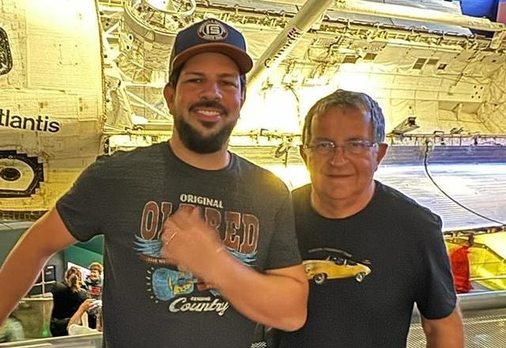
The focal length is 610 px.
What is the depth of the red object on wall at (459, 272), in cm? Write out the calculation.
Endpoints: (459, 246), (462, 293)
True size ≈ 35.1 cm
Size in the image = sqrt((462 - 459)^2 + (293 - 246)^2) = 47 px
Distance from the camera = focal length * true size / size in the image = 610 * 35.1 / 47 = 455.6 cm
